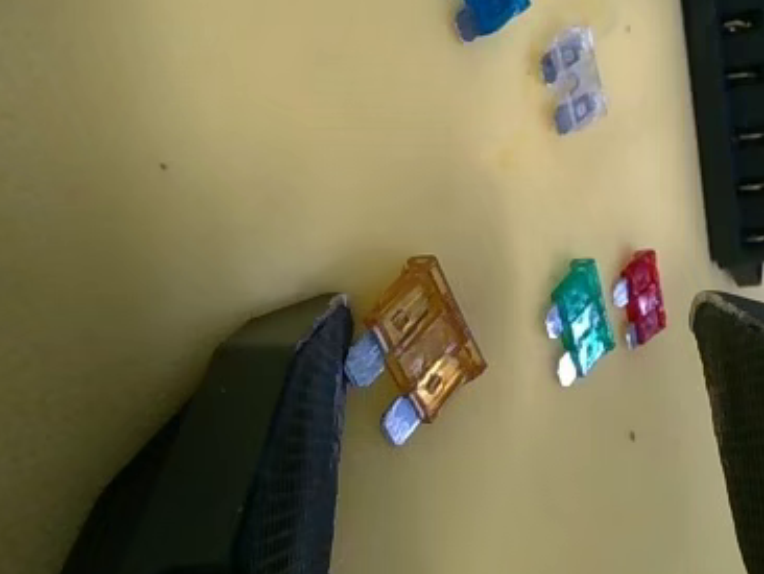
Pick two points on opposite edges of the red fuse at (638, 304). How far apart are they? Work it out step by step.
True size: about 1.8 cm
Opposite edges: (631, 260), (644, 340)
Size in the image = sqrt((644 - 631)^2 + (340 - 260)^2) = 81 px
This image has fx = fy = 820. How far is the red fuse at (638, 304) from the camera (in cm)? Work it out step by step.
Distance from the camera = focal length * true size / size in the image = 820 * 1.8 / 81 = 18.2 cm
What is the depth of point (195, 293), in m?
0.079
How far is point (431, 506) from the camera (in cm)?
10.6
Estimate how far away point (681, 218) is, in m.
0.216
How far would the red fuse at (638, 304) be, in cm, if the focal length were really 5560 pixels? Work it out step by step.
Distance from the camera = focal length * true size / size in the image = 5560 * 1.8 / 81 = 123.6 cm
